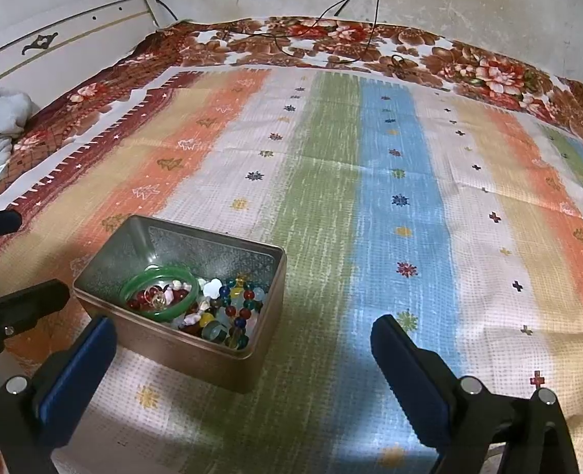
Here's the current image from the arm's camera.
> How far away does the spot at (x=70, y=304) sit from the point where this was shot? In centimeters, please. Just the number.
24.9
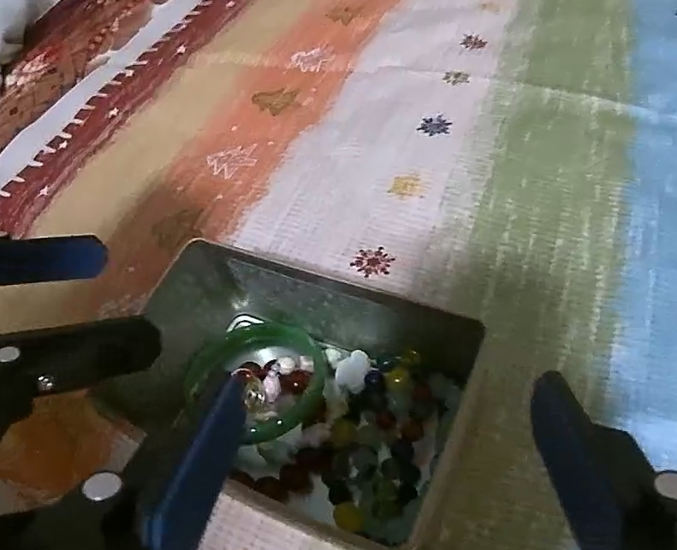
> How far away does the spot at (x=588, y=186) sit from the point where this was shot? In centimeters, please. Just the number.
29.2
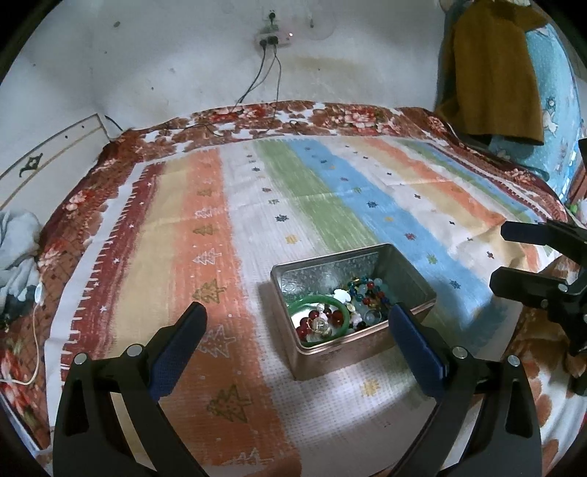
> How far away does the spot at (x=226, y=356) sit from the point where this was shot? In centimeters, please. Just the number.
19.8
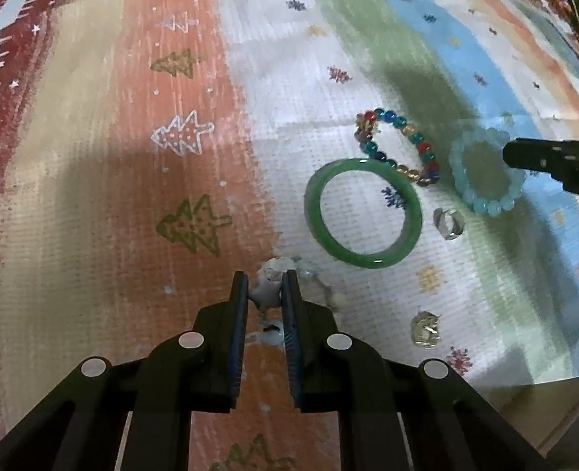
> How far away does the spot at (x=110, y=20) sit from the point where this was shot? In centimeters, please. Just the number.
22.4
